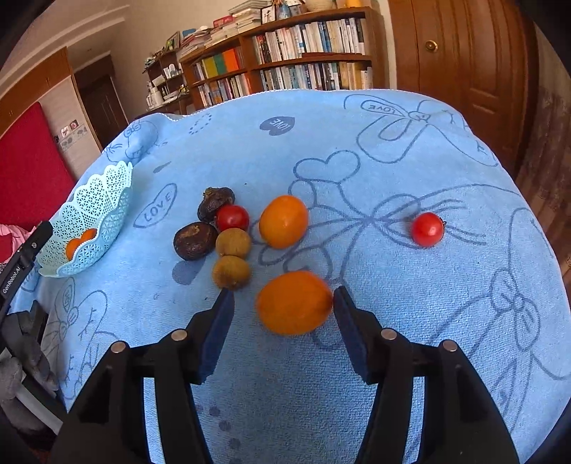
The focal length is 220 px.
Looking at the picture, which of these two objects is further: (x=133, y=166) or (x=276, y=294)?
(x=133, y=166)

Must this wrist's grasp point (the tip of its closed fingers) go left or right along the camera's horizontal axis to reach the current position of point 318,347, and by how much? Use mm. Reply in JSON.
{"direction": "right", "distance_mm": 20}

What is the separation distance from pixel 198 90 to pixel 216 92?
10.17 inches

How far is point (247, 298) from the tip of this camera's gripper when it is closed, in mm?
37

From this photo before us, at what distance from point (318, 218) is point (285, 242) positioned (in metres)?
0.043

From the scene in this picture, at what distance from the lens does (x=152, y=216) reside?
24.4cm

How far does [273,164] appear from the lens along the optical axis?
0.258 meters

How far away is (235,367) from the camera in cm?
12.0

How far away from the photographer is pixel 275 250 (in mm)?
176

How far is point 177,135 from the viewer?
437 mm

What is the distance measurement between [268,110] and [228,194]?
283 millimetres

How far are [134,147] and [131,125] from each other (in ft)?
0.225

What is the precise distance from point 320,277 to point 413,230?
0.270 feet

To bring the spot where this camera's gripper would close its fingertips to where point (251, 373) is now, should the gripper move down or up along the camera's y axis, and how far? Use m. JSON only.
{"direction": "down", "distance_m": 0.049}

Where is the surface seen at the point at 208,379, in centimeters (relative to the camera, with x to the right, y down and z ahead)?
(-4.9, 9.5, 11.5)

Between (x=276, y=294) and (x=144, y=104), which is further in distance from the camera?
(x=144, y=104)

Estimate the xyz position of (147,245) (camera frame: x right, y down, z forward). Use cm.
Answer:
(-15.1, 1.1, 21.1)

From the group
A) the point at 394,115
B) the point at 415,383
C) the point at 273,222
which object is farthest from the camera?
the point at 394,115

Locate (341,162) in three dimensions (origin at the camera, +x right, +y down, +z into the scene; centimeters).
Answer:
(6.6, -8.3, 23.5)

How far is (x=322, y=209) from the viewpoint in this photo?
194 mm

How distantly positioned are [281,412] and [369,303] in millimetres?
88

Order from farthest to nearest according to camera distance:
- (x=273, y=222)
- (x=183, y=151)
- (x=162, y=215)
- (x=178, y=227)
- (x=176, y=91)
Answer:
(x=176, y=91), (x=183, y=151), (x=162, y=215), (x=178, y=227), (x=273, y=222)

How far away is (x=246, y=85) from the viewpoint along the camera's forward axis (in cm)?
129.4

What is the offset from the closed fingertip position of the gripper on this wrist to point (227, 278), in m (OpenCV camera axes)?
(-0.040, -0.006, 0.018)

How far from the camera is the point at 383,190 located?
0.197 metres

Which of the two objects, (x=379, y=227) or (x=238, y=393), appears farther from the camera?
(x=379, y=227)

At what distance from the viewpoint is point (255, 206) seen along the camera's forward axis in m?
0.216
